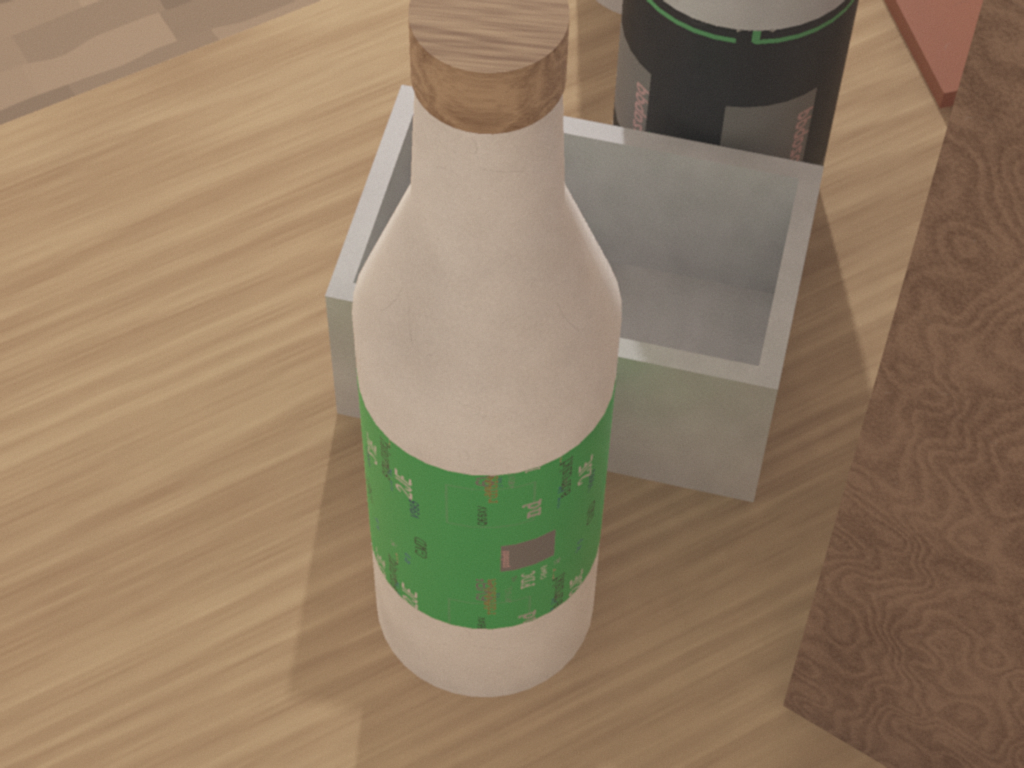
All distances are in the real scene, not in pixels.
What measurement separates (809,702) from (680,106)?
17.0 centimetres

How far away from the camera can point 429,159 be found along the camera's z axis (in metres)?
0.409

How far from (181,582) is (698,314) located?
17.4cm

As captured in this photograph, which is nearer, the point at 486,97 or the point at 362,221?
the point at 486,97

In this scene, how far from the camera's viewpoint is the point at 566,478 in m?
0.482

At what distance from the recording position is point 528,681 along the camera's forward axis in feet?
1.842

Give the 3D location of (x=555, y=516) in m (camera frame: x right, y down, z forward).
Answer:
(0.010, 0.031, 0.493)

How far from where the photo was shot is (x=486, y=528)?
48.8 cm

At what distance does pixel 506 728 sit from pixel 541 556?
74 millimetres

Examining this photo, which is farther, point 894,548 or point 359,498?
point 359,498

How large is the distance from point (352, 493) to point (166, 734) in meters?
0.088

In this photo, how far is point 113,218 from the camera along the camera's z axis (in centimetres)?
65.3

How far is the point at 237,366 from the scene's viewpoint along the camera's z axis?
623mm

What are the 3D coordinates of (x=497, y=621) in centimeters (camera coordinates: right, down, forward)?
(-0.4, 6.0, 52.8)

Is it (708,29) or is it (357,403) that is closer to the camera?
(708,29)

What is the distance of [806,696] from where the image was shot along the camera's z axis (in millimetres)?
552

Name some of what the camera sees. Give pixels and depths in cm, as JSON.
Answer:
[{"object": "bottle", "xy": [486, 362], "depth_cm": 44.0}]

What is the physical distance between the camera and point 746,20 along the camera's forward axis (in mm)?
558
